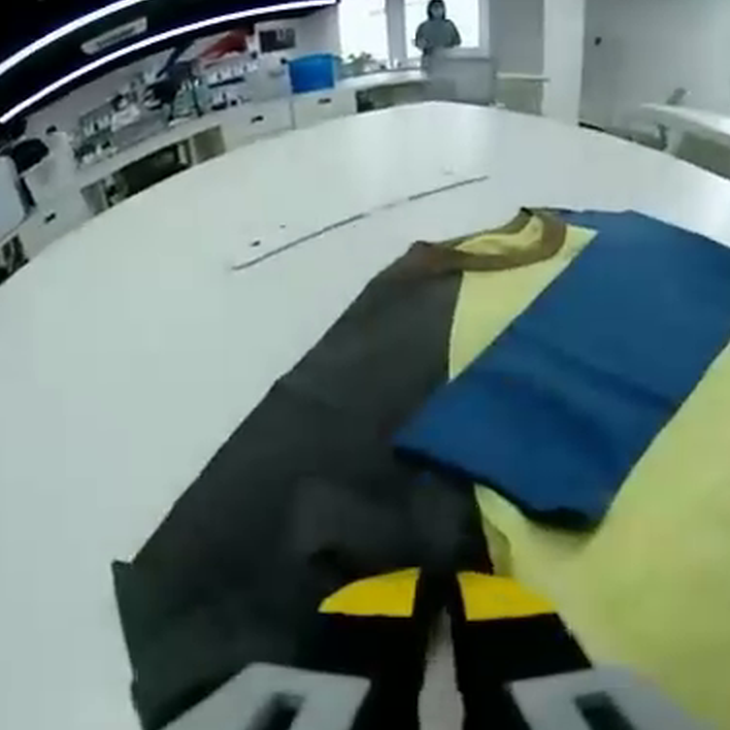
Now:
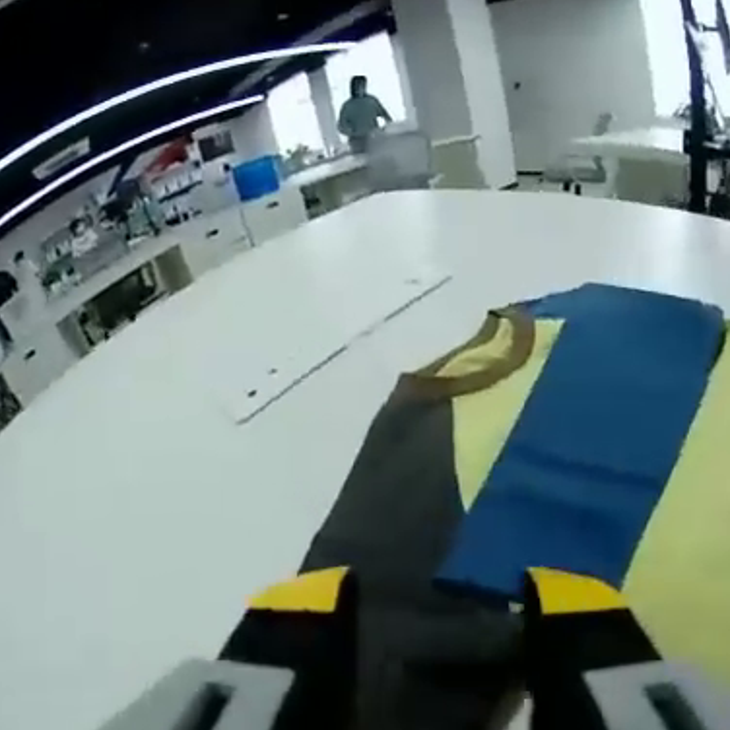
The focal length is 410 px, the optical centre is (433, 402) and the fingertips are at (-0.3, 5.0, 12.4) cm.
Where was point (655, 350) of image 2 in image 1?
[687, 284]
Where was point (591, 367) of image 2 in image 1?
[617, 281]
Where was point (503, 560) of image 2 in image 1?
[478, 442]
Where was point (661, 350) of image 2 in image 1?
[693, 285]
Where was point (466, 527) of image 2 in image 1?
[445, 398]
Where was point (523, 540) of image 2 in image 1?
[507, 425]
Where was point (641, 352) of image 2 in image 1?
[673, 281]
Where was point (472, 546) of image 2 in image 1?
[445, 420]
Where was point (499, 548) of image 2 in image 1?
[476, 429]
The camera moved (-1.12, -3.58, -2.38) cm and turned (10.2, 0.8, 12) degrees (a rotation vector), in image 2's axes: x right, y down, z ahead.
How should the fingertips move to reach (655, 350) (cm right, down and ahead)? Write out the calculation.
In image 1: (687, 284)
Lens distortion: too large to triangulate
Depth by eye ≈ 28.9 cm
Right of the camera ≈ 17.6 cm
Down from the camera ≈ -4.1 cm
From the fingertips = (right, down, depth) - fingertips = (17.6, -4.1, 28.9) - (-0.3, 5.0, 12.4) = (17.9, -9.1, 16.5) cm
Would the fingertips close on that exact spot? no
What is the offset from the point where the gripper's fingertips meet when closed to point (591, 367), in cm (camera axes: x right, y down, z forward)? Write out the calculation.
In image 1: (617, 281)
Lens distortion: too large to triangulate
Depth by eye ≈ 29.0 cm
Right of the camera ≈ 11.8 cm
Down from the camera ≈ -2.6 cm
From the fingertips = (right, down, depth) - fingertips = (11.8, -2.6, 29.0) - (-0.3, 5.0, 12.4) = (12.1, -7.6, 16.6) cm
Would the fingertips close on that exact spot? no
